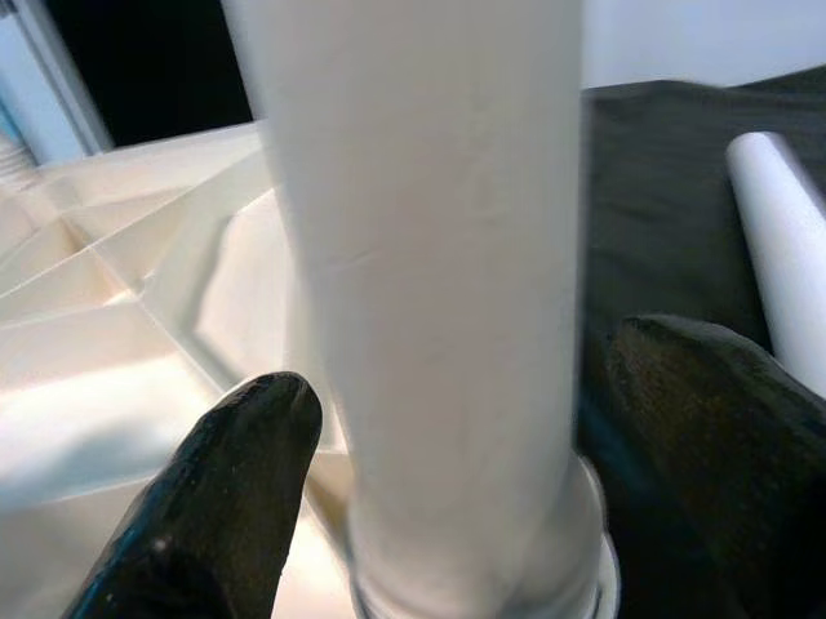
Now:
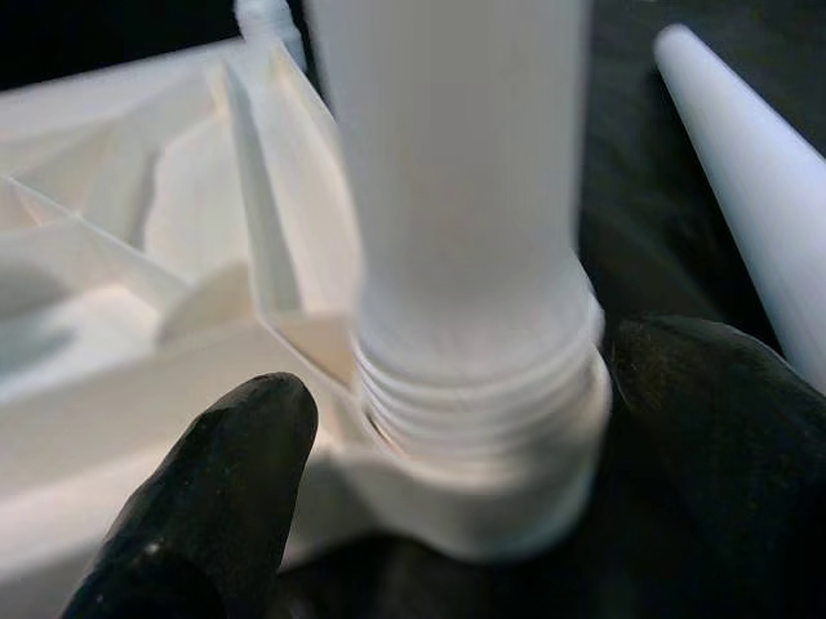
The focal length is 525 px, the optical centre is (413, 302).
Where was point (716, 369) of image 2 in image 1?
on the gripper
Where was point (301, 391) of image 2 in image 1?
on the gripper
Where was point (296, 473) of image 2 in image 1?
on the gripper
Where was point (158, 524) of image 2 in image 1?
on the gripper
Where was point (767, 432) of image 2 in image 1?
on the gripper
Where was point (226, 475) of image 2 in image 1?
on the gripper
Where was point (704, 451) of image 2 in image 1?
on the gripper
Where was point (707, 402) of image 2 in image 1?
on the gripper
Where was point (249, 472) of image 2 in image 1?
on the gripper
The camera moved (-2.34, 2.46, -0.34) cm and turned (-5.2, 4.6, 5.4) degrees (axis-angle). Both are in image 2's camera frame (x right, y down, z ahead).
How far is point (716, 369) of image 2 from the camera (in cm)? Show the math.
In image 1: it moves with the camera, so can't triangulate
Depth by eye ≈ 7.4 cm
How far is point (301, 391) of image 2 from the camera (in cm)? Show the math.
In image 1: it moves with the camera, so can't triangulate
Depth by eye ≈ 9.3 cm
